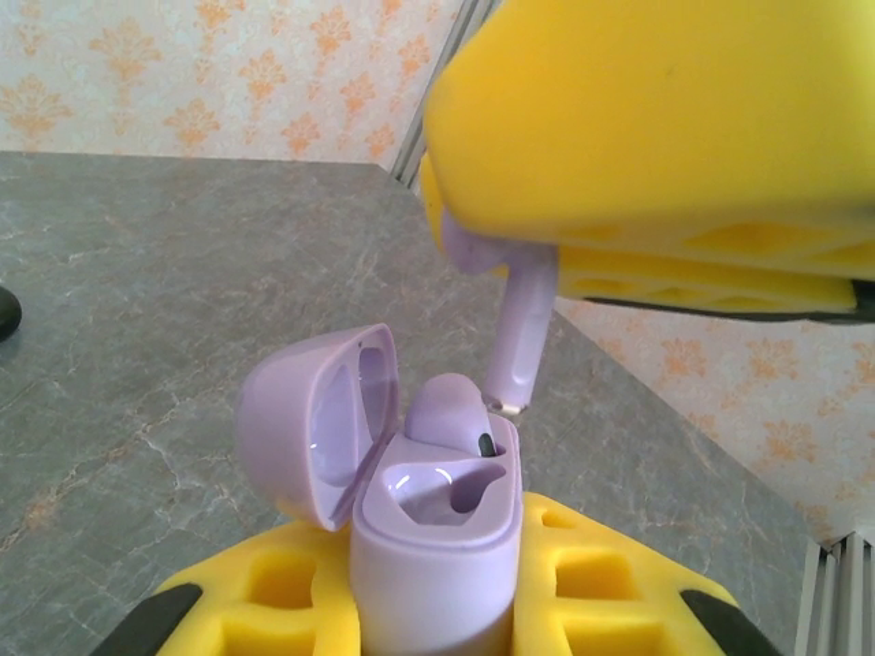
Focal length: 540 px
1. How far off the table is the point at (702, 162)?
It's 27.4 centimeters up.
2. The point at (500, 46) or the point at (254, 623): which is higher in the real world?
The point at (500, 46) is higher.
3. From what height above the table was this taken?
The camera is at 27.8 centimeters.
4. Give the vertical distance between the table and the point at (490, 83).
It's 27.0 centimeters up.
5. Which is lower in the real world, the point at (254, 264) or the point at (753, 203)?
The point at (254, 264) is lower.
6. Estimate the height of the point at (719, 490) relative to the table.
It's 0.0 centimeters up.
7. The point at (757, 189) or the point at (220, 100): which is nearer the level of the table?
The point at (220, 100) is lower.
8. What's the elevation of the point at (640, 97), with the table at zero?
It's 27.6 centimeters up.
